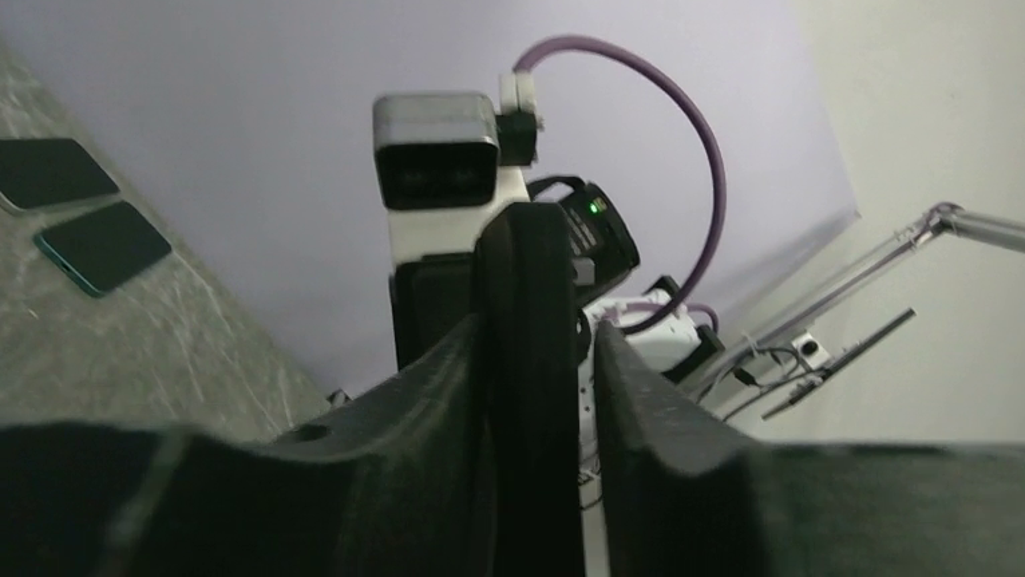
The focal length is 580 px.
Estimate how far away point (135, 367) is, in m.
0.494
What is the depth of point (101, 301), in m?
0.502
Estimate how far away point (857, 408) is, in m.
1.183
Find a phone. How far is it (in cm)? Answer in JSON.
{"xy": [105, 245], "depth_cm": 53.8}
